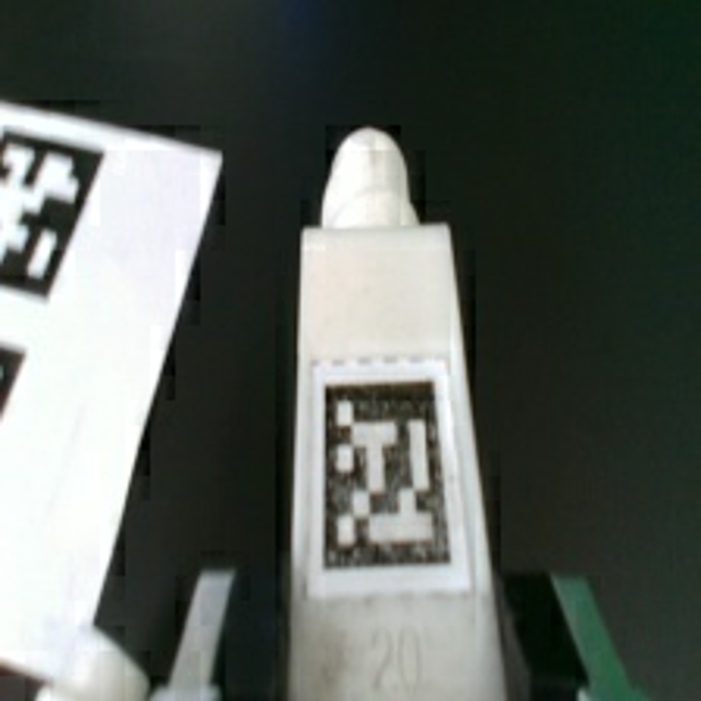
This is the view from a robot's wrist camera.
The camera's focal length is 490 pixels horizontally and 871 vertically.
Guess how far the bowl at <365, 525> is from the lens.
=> No bowl in this image.
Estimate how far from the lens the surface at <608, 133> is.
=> 22.7cm.
